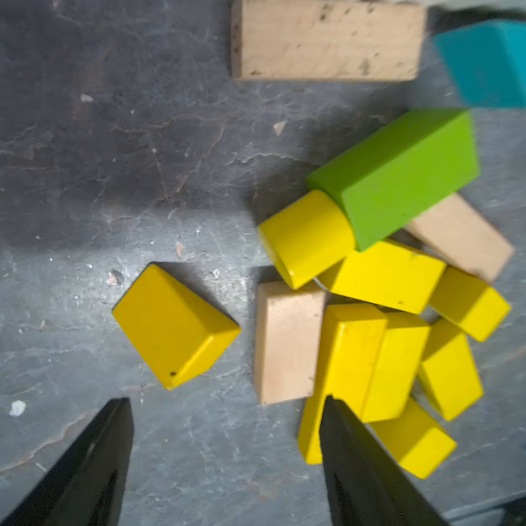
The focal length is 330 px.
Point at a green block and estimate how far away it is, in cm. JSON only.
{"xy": [412, 163], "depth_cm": 12.6}
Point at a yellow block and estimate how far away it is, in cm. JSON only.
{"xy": [308, 236], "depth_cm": 13.0}
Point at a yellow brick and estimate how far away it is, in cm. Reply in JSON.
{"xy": [468, 301], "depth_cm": 17.3}
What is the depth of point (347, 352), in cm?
16.9
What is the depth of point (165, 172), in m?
0.131
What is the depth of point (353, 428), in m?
0.080
